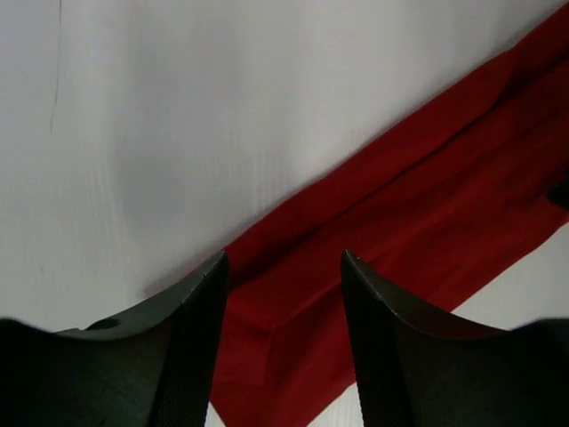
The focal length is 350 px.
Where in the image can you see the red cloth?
(418, 196)

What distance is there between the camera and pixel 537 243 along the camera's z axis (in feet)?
0.835

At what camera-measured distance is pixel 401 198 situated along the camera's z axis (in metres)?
0.229

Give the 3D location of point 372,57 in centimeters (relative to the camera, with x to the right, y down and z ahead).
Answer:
(5.4, -10.1, 21.3)

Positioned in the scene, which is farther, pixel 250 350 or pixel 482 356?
pixel 250 350

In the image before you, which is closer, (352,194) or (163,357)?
(163,357)

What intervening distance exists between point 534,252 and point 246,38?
26.6cm

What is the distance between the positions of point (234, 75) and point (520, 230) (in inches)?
9.06

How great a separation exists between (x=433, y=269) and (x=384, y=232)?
53 mm

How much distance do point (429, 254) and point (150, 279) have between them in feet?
0.621

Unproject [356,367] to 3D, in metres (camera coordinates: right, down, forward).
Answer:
(0.024, 0.052, 0.119)

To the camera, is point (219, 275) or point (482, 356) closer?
point (482, 356)

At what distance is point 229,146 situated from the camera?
20.6 centimetres

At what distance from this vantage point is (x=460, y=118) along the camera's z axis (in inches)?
8.93

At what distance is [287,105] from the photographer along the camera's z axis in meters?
0.208

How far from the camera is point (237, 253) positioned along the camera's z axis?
0.696 ft

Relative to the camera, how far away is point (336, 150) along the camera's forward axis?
22.0 centimetres

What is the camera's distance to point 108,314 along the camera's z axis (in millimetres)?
209
